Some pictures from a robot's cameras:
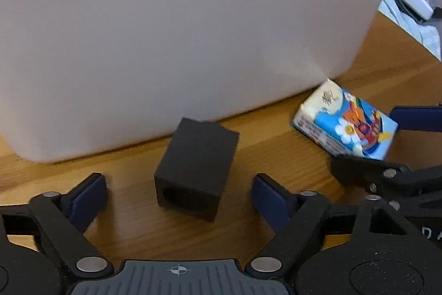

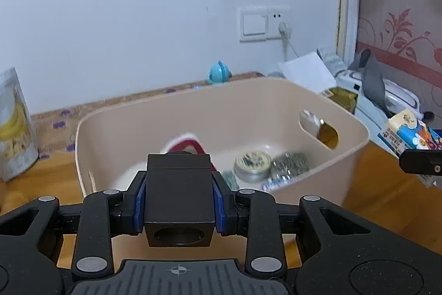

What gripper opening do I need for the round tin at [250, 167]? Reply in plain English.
Probably around 5 cm.

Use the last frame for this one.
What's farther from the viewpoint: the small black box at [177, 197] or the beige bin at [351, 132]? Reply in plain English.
The beige bin is further away.

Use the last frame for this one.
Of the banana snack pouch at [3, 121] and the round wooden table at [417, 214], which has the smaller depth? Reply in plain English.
The round wooden table, I think.

